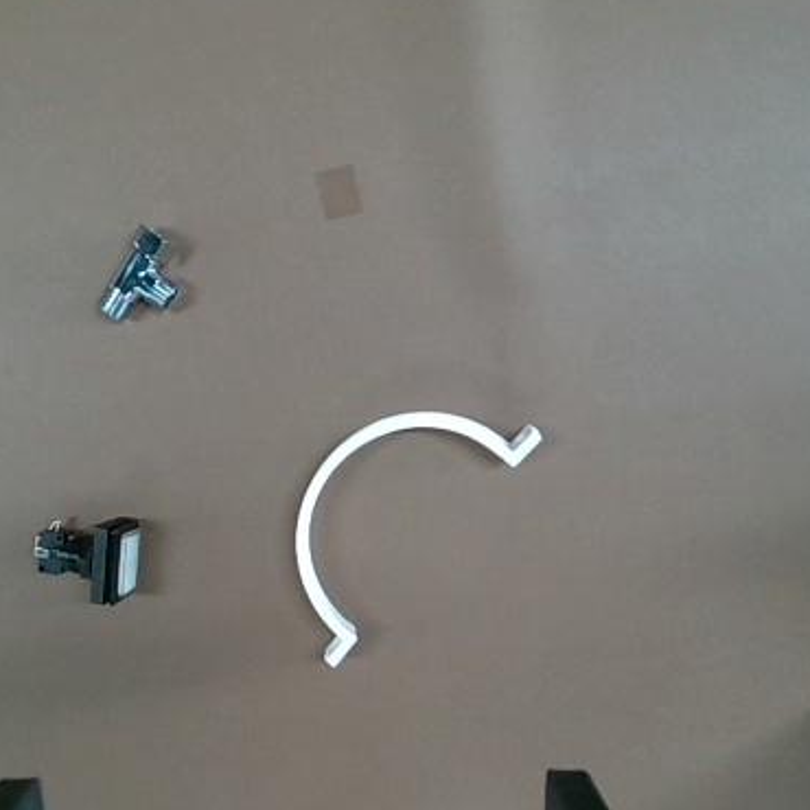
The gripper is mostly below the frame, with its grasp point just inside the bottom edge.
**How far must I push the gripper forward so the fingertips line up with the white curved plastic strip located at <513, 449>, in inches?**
14.5 in

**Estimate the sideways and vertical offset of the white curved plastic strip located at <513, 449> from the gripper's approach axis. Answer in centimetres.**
right by 10.9 cm, up by 4.4 cm

